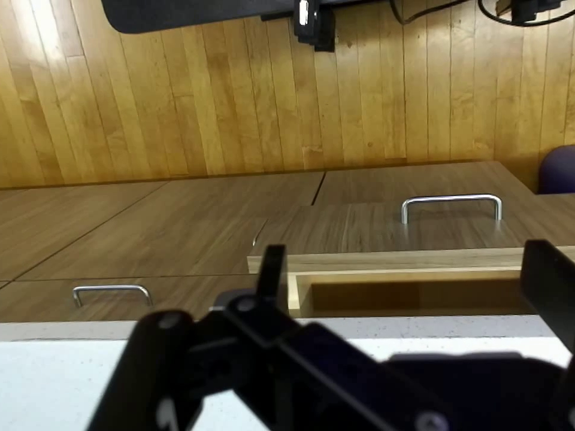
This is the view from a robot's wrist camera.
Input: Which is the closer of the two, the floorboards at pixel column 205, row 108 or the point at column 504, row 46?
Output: point at column 504, row 46
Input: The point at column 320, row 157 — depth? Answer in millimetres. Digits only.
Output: 1217
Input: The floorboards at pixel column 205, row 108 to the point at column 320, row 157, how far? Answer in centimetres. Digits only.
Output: 34.6
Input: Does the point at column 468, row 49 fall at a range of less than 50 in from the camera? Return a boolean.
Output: true
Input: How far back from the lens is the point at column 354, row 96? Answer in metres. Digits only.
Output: 1.146
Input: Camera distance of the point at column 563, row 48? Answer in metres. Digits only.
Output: 1.010
